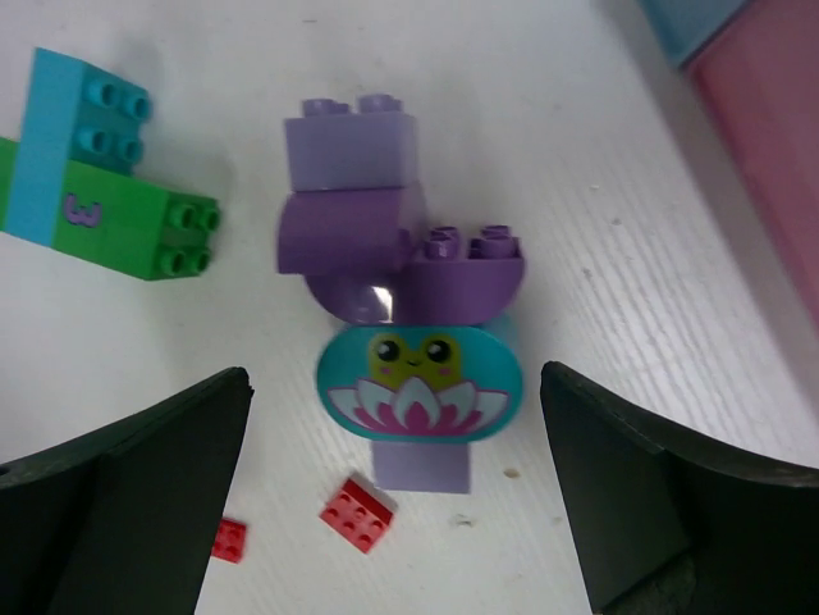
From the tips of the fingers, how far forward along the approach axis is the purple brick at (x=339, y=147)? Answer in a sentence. The purple brick at (x=339, y=147) is 3.8 cm ahead.
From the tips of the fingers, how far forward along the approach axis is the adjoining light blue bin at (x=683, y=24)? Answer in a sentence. The adjoining light blue bin at (x=683, y=24) is 8.0 cm ahead.
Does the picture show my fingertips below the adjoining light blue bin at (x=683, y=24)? Yes.
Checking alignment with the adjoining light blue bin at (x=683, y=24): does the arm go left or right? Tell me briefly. Right.
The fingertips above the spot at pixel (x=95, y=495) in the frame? Yes.
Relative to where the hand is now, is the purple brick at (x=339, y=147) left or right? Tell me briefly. The purple brick at (x=339, y=147)? left.
